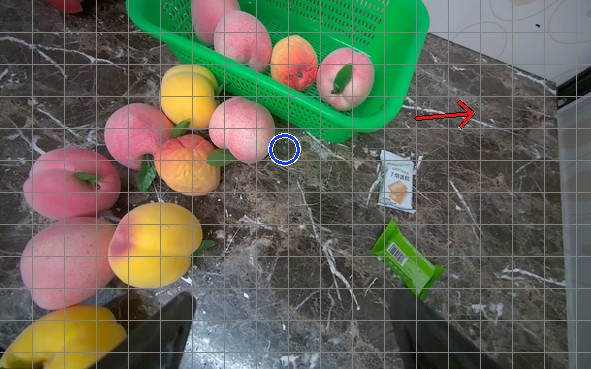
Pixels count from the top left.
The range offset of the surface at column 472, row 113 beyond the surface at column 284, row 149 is 6 cm.
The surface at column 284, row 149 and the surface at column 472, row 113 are 35 cm apart.
